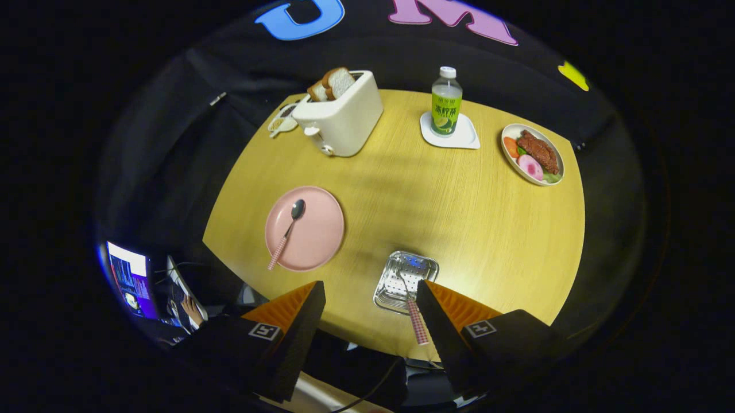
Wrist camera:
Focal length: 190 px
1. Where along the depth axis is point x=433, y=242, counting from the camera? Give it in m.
Around 0.329 meters.
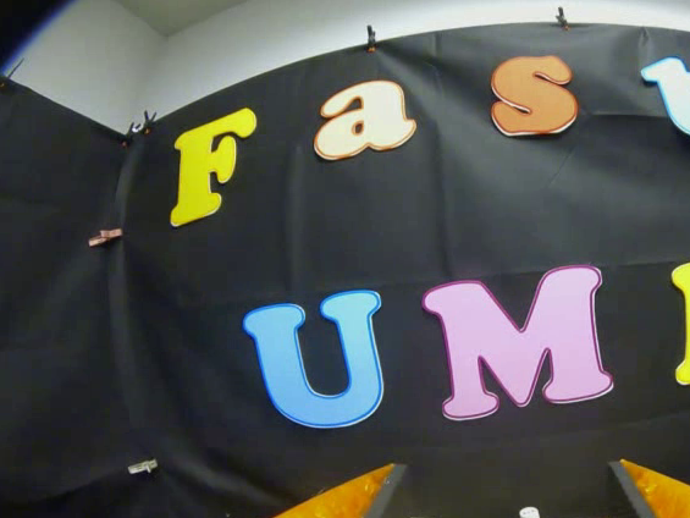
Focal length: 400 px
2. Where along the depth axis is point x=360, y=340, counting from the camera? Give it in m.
Around 0.793 meters.
